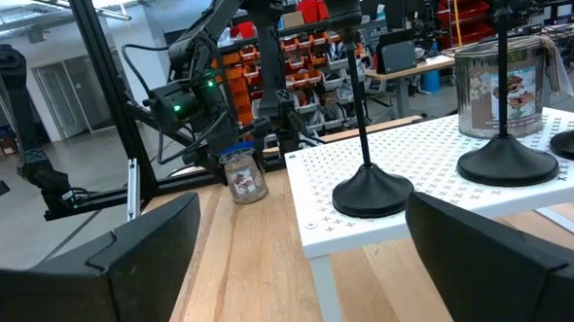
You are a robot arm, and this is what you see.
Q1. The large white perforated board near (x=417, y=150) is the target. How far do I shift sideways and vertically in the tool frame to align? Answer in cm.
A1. 15 cm right, 7 cm down.

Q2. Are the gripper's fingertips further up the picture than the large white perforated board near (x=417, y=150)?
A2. No.

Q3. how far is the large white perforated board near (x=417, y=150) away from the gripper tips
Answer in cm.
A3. About 29 cm.

